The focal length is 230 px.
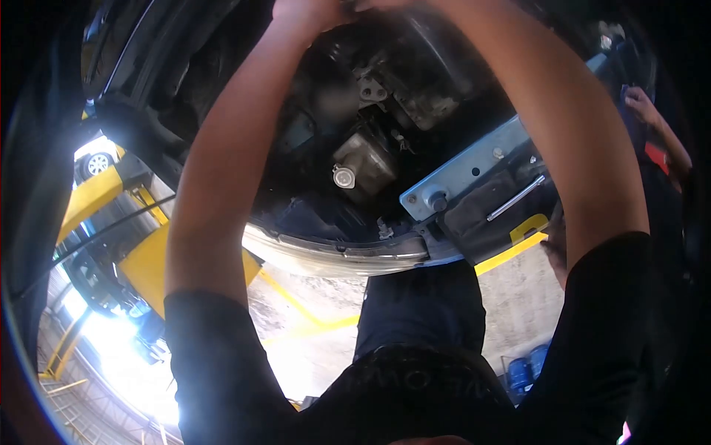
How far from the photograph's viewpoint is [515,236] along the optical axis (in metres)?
0.382

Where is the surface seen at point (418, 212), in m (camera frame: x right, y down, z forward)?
(0.130, -0.027, 0.425)

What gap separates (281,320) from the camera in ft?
7.423

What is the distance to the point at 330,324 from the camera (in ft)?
6.927

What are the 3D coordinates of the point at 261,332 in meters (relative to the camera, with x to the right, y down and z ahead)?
(-1.149, 1.370, 2.570)

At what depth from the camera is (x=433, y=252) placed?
0.467 meters

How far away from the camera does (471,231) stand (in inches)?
16.25

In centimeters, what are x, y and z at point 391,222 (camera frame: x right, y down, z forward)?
(9.9, -1.1, 54.3)

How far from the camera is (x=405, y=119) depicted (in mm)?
486

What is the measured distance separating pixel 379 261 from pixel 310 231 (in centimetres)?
16.7

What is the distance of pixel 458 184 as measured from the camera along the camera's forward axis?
0.373 meters

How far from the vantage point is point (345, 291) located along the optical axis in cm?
179.5

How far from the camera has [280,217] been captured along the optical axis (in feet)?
1.419
